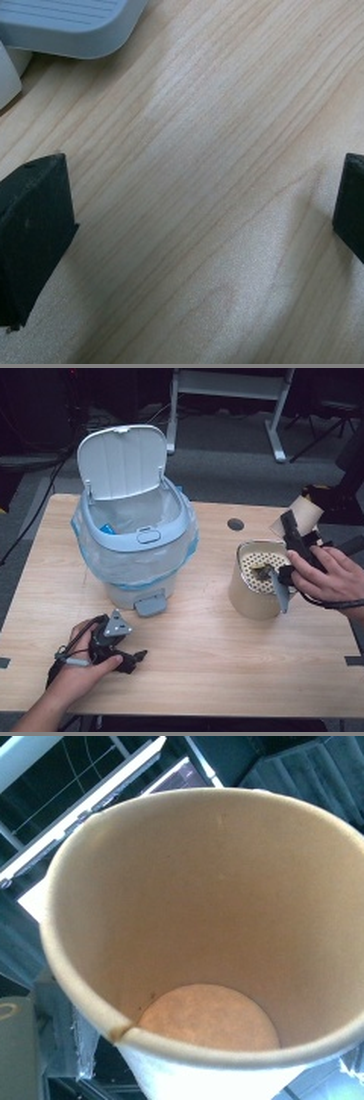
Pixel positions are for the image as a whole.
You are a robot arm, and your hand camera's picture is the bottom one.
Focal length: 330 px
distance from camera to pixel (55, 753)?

Around 1.814m.

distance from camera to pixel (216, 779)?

Around 1.608m.

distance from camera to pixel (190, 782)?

Around 1.785m.

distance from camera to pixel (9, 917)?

Around 2.105m.

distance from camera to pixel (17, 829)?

Around 1.910m.

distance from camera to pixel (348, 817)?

Around 2.254m.

